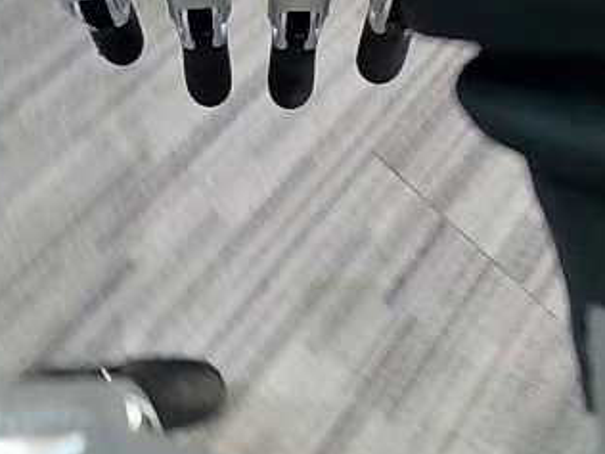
Looking at this photo, what's the depth of pixel (558, 322)? Answer: 692 millimetres.
So how far away from us is pixel (295, 343) in this picture? Answer: 608 millimetres.
Estimate depth: pixel (533, 263). Answer: 693 millimetres.
What's the depth of pixel (565, 46) in this frame? Answer: 57 millimetres.
Distance to pixel (113, 167) exceeds distance to pixel (435, 2) by how much? Answer: 512 millimetres.
Find the depth of pixel (270, 230). Answer: 614 millimetres.
